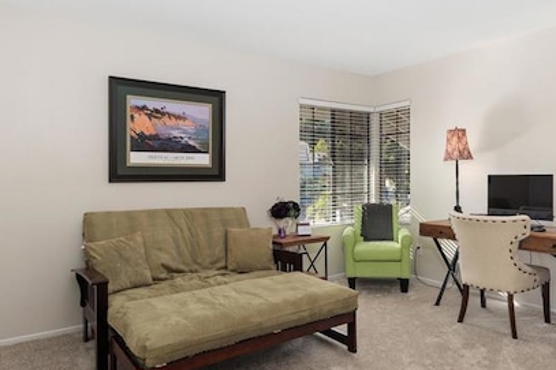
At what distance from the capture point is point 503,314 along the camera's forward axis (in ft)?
11.5

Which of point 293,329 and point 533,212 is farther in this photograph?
point 533,212

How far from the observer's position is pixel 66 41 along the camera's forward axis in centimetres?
337

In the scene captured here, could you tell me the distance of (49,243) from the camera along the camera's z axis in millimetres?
3344

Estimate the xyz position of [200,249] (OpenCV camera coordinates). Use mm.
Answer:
(-610, 507, 3586)

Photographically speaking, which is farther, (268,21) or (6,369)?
(268,21)

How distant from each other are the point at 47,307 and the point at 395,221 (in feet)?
10.4

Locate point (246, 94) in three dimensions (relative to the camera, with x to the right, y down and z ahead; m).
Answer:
(-0.29, -0.86, 4.25)

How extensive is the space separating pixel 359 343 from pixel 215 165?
1.97m

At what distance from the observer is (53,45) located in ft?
10.9

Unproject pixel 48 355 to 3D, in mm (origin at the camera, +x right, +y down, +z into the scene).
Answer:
(-1472, 1099, 2995)

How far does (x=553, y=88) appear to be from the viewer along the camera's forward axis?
3.49 meters

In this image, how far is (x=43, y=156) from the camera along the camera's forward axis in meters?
3.30

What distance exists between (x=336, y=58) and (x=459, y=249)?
2.24 meters

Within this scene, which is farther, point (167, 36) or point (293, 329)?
point (167, 36)

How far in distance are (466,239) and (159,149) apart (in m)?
2.54

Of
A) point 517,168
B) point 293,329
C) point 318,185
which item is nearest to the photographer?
point 293,329

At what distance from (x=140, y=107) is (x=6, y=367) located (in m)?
2.00

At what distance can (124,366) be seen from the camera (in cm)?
232

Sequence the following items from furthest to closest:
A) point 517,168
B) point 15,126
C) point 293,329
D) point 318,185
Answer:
point 318,185
point 517,168
point 15,126
point 293,329

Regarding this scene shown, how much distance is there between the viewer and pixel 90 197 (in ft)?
11.5

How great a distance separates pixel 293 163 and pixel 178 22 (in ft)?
5.80

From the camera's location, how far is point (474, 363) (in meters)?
2.65
